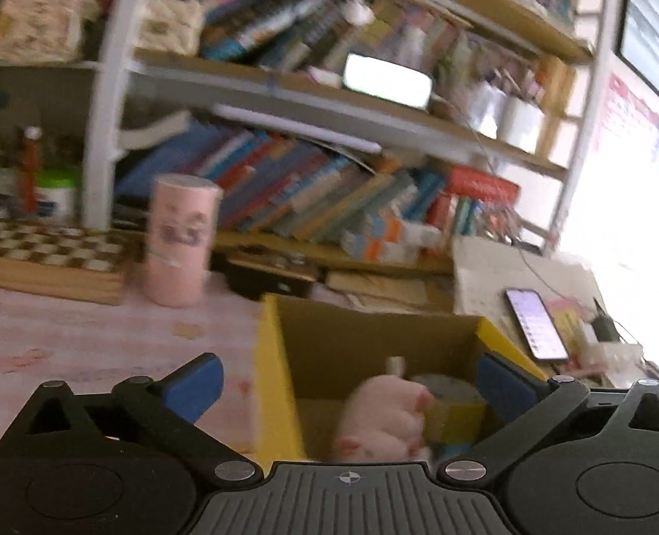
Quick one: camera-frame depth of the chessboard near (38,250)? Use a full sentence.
In this image, the depth of the chessboard near (38,250) is roughly 443 millimetres.
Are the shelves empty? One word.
No
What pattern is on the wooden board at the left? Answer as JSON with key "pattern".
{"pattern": "checkered"}
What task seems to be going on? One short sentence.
The gripper seems to be putting a pink toy into a yellow box or taking it out.
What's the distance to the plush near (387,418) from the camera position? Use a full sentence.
Relative to the camera, the plush near (387,418) sits at a depth of 309 millimetres.
